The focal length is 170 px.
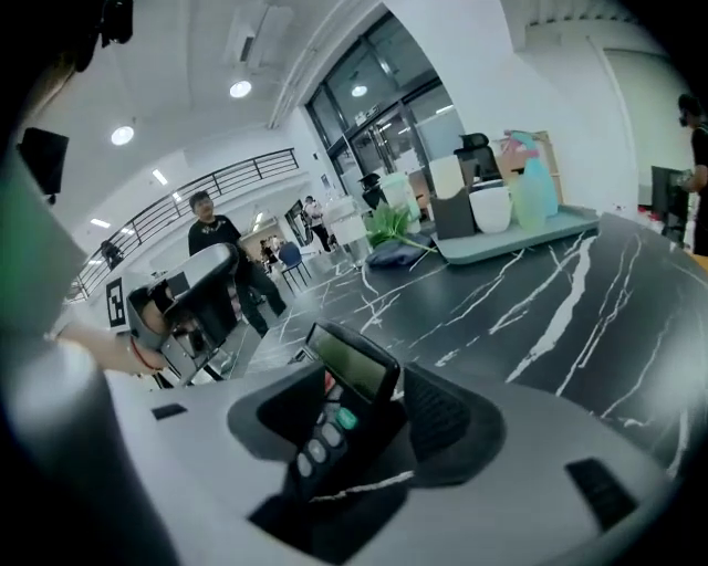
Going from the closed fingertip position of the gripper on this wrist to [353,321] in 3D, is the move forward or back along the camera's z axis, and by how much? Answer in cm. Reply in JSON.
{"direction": "forward", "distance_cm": 12.4}

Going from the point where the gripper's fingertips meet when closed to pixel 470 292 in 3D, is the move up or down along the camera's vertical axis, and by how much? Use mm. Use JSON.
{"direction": "up", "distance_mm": 40}

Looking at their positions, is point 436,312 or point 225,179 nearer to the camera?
point 436,312

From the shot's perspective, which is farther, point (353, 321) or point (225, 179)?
point (225, 179)

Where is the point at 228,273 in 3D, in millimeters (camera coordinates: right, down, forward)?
(-150, -9, 163)

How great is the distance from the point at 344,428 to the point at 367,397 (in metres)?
0.026

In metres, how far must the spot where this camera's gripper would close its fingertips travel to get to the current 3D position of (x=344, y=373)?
0.014

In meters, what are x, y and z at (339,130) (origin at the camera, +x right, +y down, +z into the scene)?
(-0.490, -3.694, 3.266)

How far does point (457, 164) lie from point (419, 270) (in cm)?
24.4

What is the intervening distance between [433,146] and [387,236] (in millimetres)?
3245

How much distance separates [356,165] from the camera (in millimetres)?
3559

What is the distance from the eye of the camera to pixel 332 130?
3372mm

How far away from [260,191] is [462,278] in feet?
17.274

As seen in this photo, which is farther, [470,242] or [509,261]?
[470,242]

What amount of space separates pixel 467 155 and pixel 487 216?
167.2 centimetres

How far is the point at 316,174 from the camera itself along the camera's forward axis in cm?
415.7

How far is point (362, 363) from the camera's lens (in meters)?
0.104

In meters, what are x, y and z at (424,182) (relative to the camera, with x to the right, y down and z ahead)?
(1.281, -1.939, 2.890)

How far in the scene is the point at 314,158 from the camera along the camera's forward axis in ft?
12.738

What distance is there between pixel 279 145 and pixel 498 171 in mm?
5458

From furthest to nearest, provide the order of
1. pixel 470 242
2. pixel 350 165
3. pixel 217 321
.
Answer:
pixel 350 165, pixel 470 242, pixel 217 321

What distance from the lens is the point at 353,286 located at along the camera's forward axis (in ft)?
1.098

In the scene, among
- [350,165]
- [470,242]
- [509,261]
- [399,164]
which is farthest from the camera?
[350,165]

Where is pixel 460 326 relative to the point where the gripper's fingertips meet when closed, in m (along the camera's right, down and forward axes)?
(0.106, -0.009, 0.039)

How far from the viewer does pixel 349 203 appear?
376mm

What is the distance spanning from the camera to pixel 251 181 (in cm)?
368.9

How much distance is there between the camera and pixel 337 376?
0.374 feet
